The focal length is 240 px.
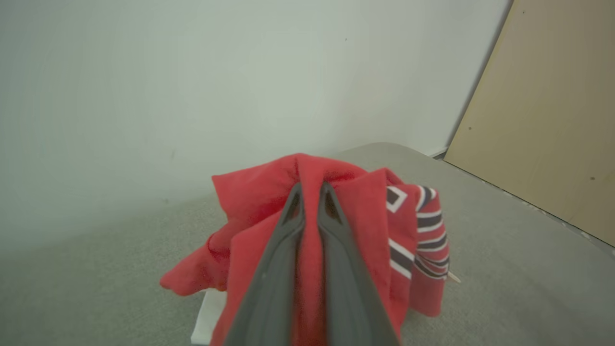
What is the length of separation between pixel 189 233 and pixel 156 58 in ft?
0.97

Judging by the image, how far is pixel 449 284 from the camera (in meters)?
0.23

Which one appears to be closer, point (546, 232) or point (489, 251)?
point (489, 251)

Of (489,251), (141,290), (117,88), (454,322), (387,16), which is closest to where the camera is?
(141,290)

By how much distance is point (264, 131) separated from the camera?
0.54 metres

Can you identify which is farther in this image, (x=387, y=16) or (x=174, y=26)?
(x=387, y=16)

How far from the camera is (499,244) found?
0.967 feet

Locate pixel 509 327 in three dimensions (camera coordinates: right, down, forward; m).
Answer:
(0.185, 0.133, 0.208)

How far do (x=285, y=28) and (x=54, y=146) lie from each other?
420 mm

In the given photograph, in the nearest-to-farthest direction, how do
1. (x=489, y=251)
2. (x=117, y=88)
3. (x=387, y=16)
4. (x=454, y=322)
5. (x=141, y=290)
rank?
(x=141, y=290), (x=454, y=322), (x=489, y=251), (x=117, y=88), (x=387, y=16)

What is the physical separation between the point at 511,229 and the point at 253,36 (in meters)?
0.52

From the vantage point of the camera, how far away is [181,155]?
425mm

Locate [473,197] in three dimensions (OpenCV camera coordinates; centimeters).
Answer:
(26.6, 2.2, 37.4)

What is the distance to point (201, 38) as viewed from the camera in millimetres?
369

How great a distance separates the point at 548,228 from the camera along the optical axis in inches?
13.83

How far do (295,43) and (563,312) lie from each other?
57.4cm

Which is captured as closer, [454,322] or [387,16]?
[454,322]

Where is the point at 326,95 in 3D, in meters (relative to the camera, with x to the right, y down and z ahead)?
(0.044, -0.228, 0.593)

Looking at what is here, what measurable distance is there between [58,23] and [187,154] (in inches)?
9.22

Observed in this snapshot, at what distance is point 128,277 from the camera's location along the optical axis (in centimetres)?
17.6

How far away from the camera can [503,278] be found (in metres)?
0.25

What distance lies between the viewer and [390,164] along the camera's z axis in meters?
0.41

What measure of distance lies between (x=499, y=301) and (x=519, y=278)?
2.23 inches
